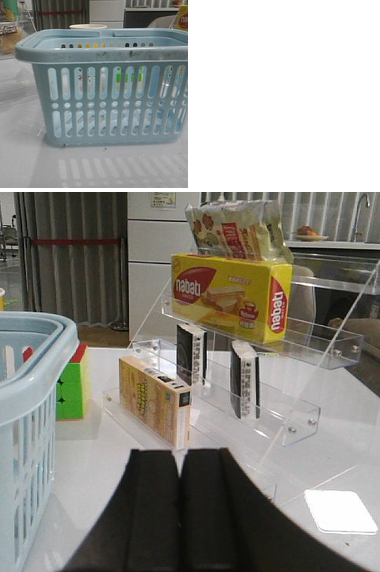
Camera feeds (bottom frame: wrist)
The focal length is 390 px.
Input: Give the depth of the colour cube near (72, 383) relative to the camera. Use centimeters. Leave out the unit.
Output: 55.2
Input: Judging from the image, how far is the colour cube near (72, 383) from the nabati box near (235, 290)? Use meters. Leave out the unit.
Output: 0.259
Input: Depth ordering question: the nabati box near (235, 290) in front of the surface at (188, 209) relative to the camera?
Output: Yes.
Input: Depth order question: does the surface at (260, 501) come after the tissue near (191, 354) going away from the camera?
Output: No.
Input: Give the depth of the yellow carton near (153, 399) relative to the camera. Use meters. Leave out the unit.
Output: 0.516
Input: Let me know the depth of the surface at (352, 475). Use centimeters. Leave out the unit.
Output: 48.5
